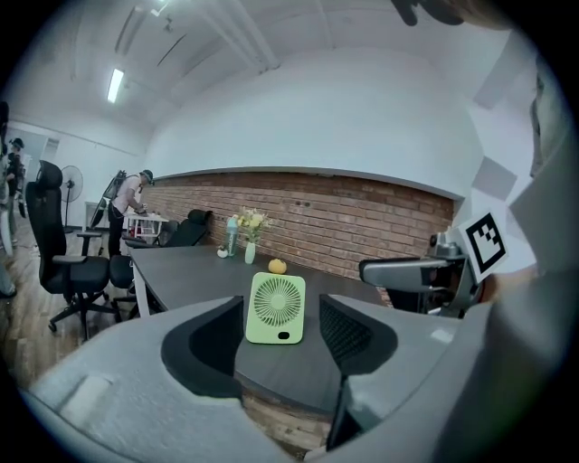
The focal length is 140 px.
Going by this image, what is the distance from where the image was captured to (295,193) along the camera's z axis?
1.020 m

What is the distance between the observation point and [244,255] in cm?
95.3

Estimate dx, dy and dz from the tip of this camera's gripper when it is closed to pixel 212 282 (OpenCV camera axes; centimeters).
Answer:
(-30.3, 15.4, 36.2)

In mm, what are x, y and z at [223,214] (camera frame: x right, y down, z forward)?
(-647, -145, 1280)

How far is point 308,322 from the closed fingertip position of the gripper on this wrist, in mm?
346

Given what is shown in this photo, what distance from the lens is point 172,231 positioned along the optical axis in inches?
61.59

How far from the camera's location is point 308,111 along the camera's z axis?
867mm

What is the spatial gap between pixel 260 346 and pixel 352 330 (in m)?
0.284

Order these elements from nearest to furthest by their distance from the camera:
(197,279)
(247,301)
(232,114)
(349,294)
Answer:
(247,301)
(197,279)
(349,294)
(232,114)

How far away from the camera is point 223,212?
1277 millimetres

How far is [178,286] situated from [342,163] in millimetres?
1021

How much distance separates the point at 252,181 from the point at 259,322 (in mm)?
1132

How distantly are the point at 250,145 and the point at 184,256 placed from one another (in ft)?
3.250

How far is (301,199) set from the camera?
1000mm

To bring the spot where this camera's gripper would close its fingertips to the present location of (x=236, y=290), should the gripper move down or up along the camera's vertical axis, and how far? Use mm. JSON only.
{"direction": "down", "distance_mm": 176}

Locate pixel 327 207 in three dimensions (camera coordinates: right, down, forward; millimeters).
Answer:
(273, -153, 931)

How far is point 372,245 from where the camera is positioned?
2.664 ft

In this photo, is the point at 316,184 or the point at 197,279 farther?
the point at 316,184

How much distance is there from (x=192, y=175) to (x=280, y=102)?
4.630ft

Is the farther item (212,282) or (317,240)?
(317,240)

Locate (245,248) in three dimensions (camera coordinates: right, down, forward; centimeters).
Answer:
(-37.1, 16.6, 115.8)

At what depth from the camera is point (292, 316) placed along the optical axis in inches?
11.65

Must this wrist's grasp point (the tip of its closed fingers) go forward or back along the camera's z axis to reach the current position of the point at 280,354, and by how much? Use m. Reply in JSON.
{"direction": "forward", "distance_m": 0.125}

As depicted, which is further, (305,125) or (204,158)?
(204,158)

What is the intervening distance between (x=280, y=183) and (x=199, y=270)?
84.2 centimetres

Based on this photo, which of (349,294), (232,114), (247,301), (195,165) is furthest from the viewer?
(195,165)

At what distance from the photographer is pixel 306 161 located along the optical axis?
85.9 centimetres
